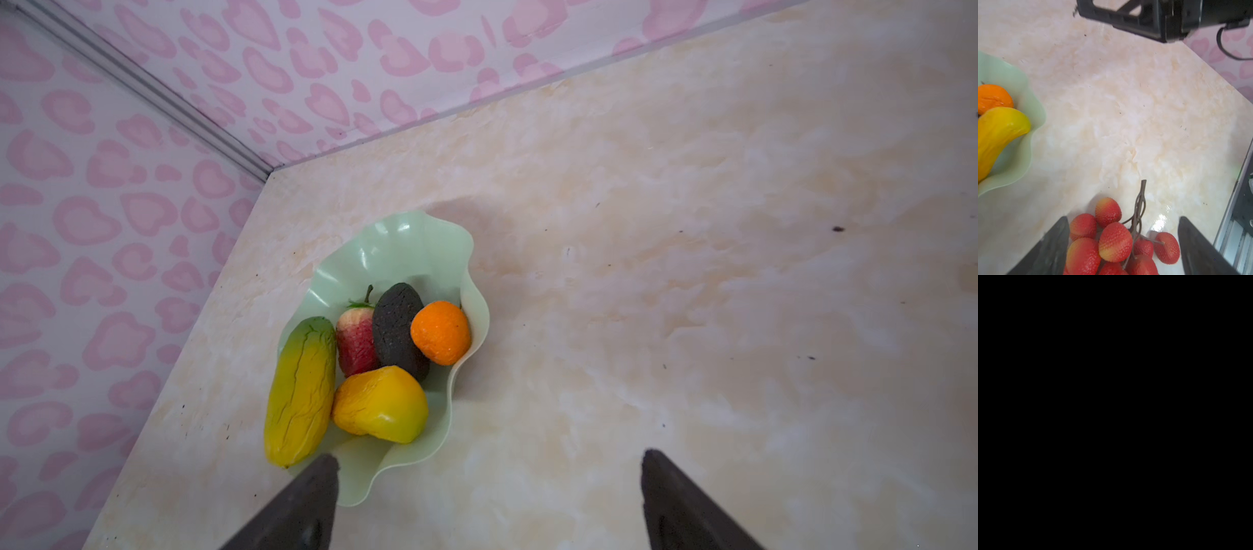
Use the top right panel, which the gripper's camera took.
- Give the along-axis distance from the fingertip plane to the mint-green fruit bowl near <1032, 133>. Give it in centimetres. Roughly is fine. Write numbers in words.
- twelve centimetres
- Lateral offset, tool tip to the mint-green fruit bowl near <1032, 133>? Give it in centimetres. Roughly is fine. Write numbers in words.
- left: twelve centimetres
